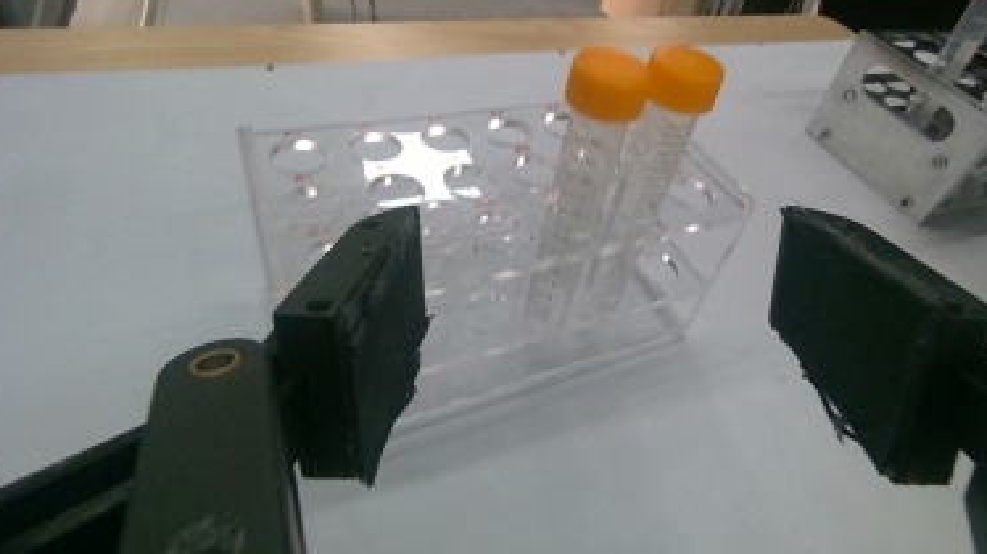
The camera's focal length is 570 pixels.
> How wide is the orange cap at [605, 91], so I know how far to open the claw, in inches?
0.7
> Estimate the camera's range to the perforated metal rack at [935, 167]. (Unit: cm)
32.0
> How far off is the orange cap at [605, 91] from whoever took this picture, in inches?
5.5
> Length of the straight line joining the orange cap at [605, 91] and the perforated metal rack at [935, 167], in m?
0.275
